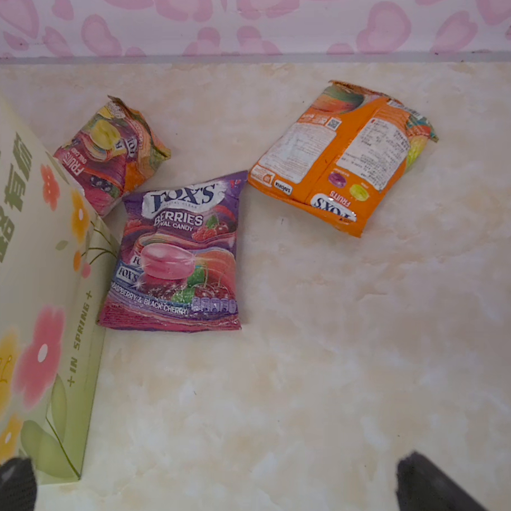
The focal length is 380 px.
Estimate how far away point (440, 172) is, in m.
0.369
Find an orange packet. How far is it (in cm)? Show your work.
Location: (340, 157)
Opposite edges: (300, 208), (390, 96)
Span in the image = √((390 − 300)² + (208 − 96)²) = 144 px
Actual span ≈ 14.1 cm
Distance from the camera = focal length × actual span / span in the image = 380 × 14.1 / 144 = 37.2 cm
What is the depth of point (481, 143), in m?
0.373
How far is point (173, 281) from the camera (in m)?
0.330
